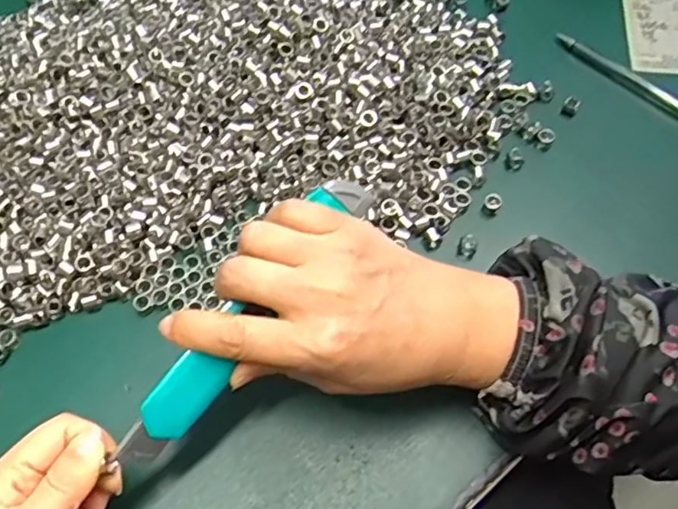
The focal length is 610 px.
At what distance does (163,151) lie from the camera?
1.234 ft

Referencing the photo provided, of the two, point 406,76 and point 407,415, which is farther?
point 406,76

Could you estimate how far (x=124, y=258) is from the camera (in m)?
0.35

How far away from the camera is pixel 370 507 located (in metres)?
0.30

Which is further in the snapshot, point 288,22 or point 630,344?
point 288,22

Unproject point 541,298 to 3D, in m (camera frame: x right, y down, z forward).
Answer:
(0.092, 0.020, 0.288)

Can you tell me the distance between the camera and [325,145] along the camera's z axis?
0.39 m

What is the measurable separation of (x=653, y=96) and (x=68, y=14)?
42.6cm

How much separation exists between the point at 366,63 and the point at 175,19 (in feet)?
0.50

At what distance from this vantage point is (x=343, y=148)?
382 millimetres

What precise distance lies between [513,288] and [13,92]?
1.087 feet

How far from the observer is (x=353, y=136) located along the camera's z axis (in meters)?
0.38

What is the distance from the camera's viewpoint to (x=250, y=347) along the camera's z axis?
259mm

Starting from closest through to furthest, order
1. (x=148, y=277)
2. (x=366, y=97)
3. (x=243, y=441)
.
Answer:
(x=243, y=441)
(x=148, y=277)
(x=366, y=97)

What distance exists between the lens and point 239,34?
428mm

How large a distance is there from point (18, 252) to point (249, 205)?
139mm

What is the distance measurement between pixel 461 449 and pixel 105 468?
170mm

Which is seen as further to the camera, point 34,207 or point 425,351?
point 34,207

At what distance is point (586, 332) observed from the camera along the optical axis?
0.894 ft

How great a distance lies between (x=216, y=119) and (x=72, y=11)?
16.8cm

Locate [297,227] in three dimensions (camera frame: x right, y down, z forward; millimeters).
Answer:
(-19, -12, 271)

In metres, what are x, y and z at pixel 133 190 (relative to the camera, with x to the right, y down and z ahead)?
(-0.128, -0.040, 0.370)

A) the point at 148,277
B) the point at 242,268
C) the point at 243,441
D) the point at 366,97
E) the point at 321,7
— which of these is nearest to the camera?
the point at 242,268
